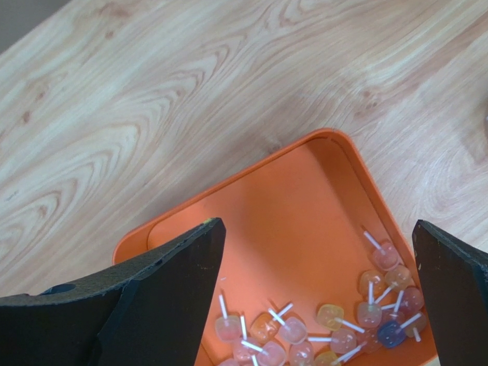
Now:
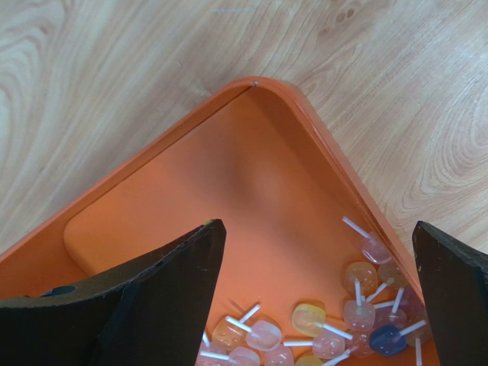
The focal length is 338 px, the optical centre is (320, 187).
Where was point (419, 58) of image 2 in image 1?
[415, 134]
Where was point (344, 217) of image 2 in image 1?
[365, 232]
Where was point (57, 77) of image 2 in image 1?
[178, 122]
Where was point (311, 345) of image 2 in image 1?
[330, 340]
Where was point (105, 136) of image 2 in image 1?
[200, 164]
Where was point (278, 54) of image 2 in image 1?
[328, 123]
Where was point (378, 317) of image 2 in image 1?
[383, 316]
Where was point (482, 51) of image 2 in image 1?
[451, 134]
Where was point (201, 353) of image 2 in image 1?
[243, 343]
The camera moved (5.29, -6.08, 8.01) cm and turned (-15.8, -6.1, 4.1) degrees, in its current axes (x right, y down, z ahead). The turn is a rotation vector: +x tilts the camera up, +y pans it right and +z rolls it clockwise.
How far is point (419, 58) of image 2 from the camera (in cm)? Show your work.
In image 1: (415, 134)
Lens distortion: small
With the camera's turn undone = (415, 134) rotated by (15.8, 6.1, -4.1) degrees = (458, 18)
Disparity in y = 18 - 58 = -40 px
Pixels from centre = 18 - 187 = -169 px
Depth = (focal length * move down - pixels from centre * move ahead) / disparity = (338 * (-6.08) - (-169) * 8.01) / (-40) = (-2055.04 - (-1353.69)) / (-40) = -701.35 / (-40) = 17.5 cm
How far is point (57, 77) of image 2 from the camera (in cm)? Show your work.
In image 1: (178, 122)
Lens distortion: small
With the camera's turn undone = (178, 122) rotated by (15.8, 6.1, -4.1) degrees = (200, 32)
Disparity in x = 200 - 57 = 143 px
Pixels from centre = 200 - 320 = -120 px
Depth = (focal length * move right - pixels from centre * move ahead) / disparity = (338 * 5.29 - (-120) * 8.01) / 143 = (1788.02 - (-961.2)) / 143 = 2749.22 / 143 = 19.2 cm
